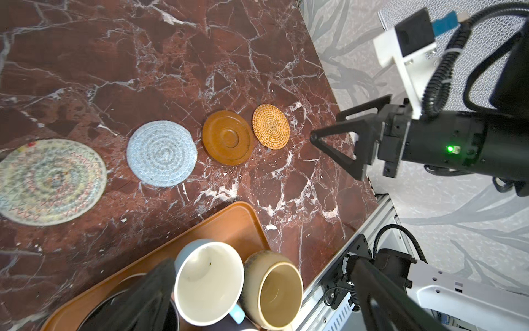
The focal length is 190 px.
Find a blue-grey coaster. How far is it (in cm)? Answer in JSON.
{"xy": [162, 153], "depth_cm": 31.4}
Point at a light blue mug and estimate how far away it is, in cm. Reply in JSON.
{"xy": [208, 262], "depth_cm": 31.3}
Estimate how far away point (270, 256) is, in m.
0.303
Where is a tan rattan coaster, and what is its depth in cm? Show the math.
Location: (269, 120)
Endpoints: (265, 104), (275, 149)
Apparent size = √((275 - 265)² + (149 - 104)²) = 46 px
Physical size ≈ 10.6 cm
Distance = focal length · physical size / apparent size = 190 · 10.6 / 46 = 43.8 cm
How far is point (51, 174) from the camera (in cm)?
24.2
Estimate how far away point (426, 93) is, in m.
0.177
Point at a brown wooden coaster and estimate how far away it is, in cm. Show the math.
Location: (226, 131)
Endpoints: (228, 111), (228, 164)
Apparent size = 164 - 111 = 53 px
Physical size ≈ 10.6 cm
Distance = focal length · physical size / apparent size = 190 · 10.6 / 53 = 38.0 cm
